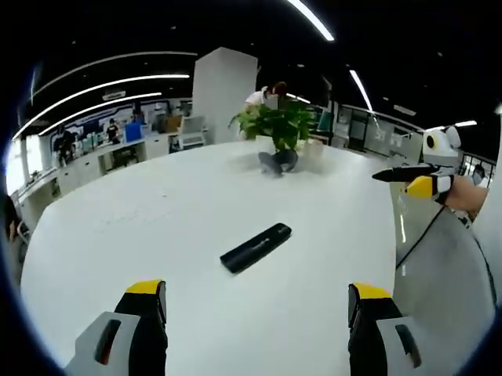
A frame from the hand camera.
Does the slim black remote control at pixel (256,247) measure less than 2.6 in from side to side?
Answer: yes
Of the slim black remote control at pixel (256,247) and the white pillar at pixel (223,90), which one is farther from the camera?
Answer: the white pillar
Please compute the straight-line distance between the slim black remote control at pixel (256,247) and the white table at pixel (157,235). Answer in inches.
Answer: 8.4 in
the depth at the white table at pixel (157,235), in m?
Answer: 0.300 m
